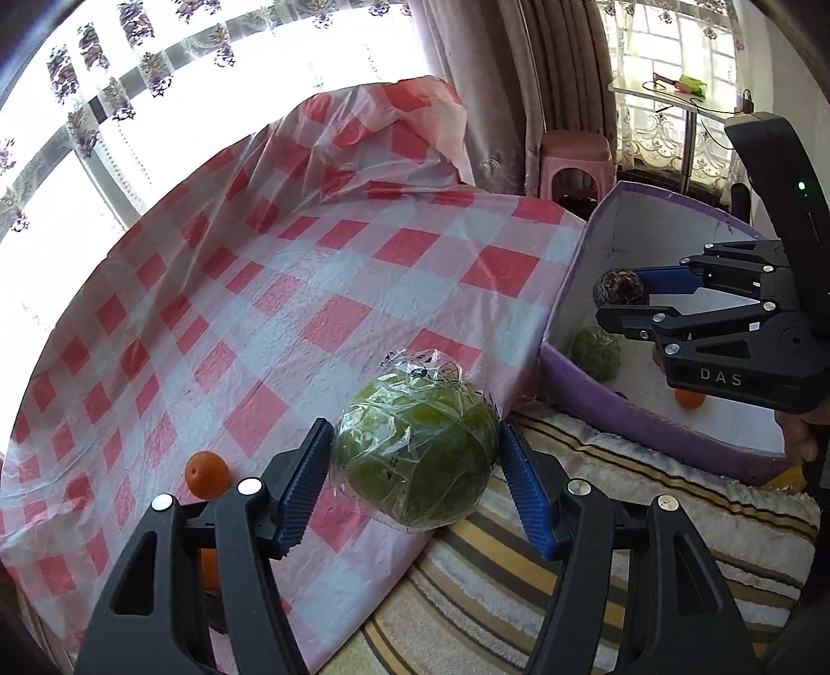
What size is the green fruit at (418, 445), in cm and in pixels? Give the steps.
Real size ≈ 5.4 cm
Edges: (346, 408), (487, 482)
Apparent size = sqrt((487 - 346)^2 + (482 - 408)^2) = 159 px
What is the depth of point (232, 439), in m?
0.240
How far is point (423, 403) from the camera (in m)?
0.097
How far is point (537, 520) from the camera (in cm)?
7.0
